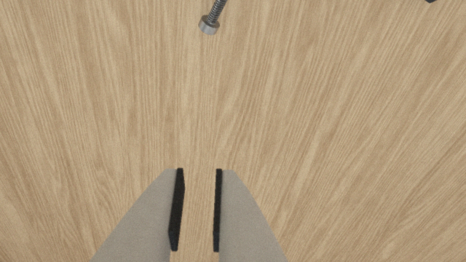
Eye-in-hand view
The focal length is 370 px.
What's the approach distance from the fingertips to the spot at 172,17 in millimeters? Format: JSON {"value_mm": 115}
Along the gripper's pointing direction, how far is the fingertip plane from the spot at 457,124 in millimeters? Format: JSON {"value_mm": 109}
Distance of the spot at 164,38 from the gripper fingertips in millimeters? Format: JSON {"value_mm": 120}
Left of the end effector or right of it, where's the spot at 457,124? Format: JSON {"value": "right"}
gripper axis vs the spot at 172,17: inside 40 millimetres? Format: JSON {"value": true}
